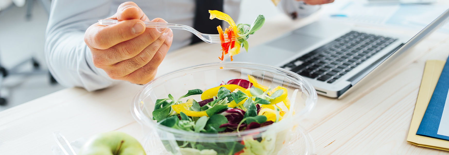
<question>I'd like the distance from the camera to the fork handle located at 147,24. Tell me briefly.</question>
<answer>Its depth is about 37.7 cm.</answer>
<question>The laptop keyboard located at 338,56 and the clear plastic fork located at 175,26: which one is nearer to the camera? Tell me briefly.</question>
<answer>The clear plastic fork.</answer>
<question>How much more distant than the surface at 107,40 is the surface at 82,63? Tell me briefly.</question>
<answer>Around 15.1 cm deeper.</answer>
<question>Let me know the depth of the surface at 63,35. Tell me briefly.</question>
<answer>It's about 60.3 cm away.</answer>
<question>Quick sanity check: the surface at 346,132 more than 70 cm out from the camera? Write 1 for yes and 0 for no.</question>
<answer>0</answer>
